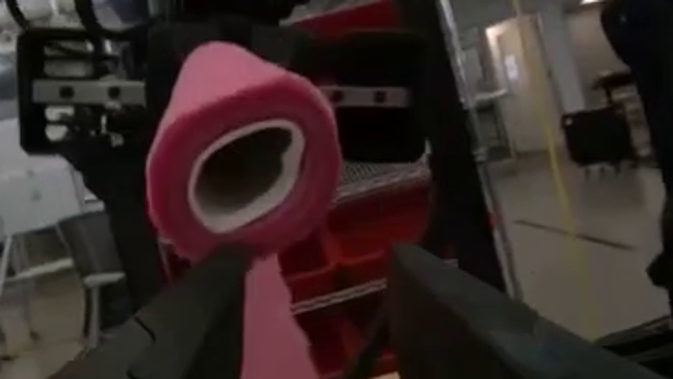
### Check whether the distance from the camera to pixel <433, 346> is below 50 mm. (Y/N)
N

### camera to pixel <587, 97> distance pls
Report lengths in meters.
That's 5.477 m.

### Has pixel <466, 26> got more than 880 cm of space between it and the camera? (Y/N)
N

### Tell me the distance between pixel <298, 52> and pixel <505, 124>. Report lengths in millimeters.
My estimate is 5183 mm.

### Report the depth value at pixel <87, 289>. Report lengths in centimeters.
The depth is 311.1 cm.

